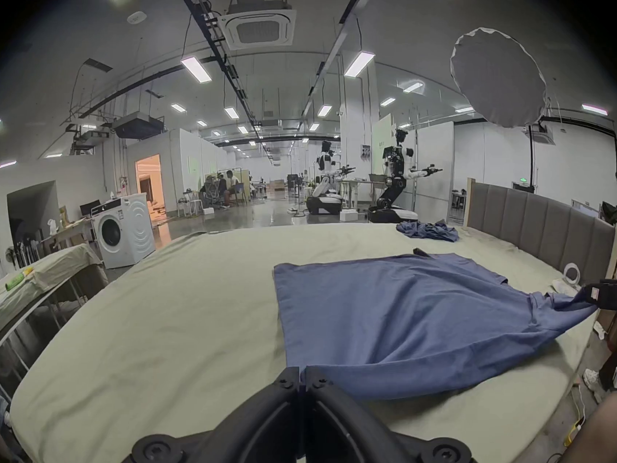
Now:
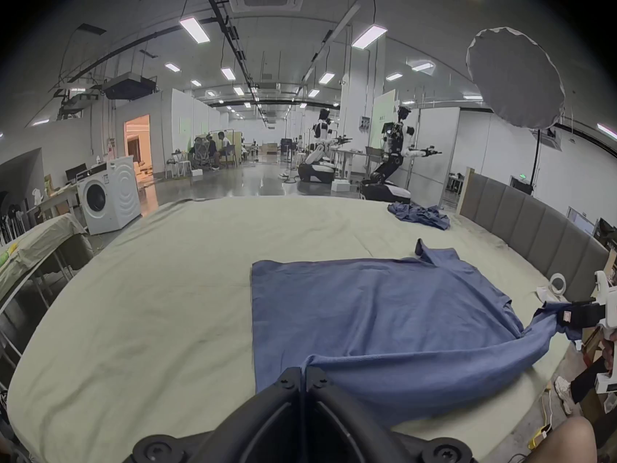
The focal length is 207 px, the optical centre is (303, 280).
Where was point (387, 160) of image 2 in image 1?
[391, 185]
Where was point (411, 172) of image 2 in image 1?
[416, 194]
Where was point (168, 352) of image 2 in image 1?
[185, 364]
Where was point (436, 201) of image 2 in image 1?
[442, 217]
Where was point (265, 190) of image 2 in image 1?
[275, 224]
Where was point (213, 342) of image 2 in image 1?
[231, 354]
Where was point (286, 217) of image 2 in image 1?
[299, 243]
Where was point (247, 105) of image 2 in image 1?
[252, 143]
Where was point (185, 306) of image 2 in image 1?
[203, 322]
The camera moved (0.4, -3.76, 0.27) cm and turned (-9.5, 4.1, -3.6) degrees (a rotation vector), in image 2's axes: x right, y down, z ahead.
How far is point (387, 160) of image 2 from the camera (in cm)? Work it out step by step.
Match in image 1: (391, 185)
Lens distortion: too large to triangulate
Depth by eye ≈ 236.5 cm
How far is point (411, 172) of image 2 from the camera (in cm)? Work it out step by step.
Match in image 1: (416, 194)
Lens distortion: too large to triangulate
Depth by eye ≈ 307.6 cm
